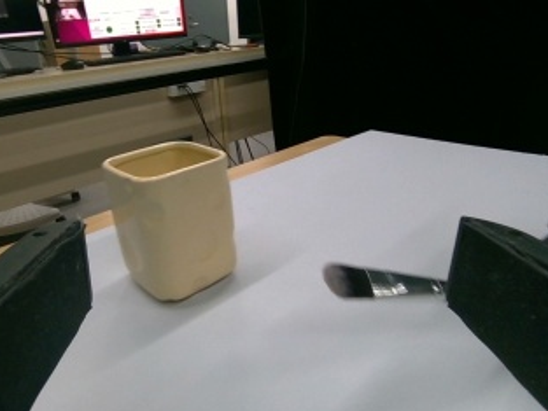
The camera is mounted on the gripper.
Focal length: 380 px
Which side of the frame should the arm head for if it wants to touch the cup: left or right?
A: right B: left
B
After spinning the image half a turn, is the cup on the right-hand side?
A: yes B: no
A
